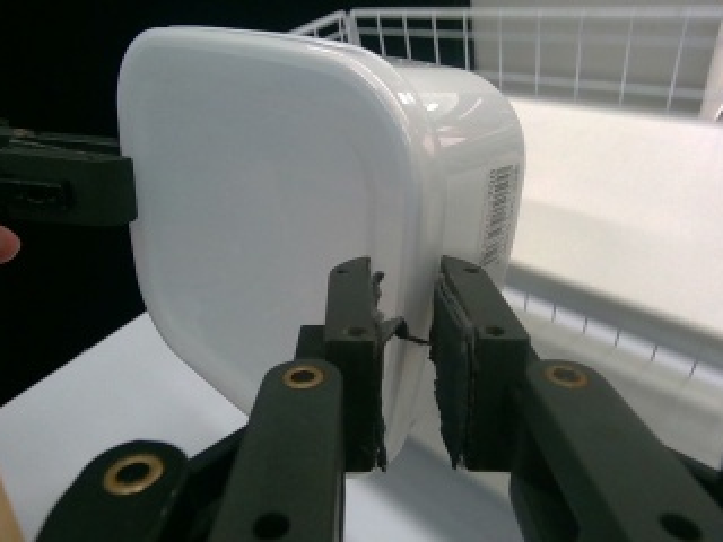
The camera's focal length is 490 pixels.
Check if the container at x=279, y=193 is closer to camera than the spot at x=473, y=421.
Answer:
nope
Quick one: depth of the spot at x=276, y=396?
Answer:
6.4 centimetres
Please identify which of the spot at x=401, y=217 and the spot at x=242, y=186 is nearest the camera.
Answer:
the spot at x=401, y=217
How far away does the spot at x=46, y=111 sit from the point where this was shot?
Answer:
94.6 centimetres
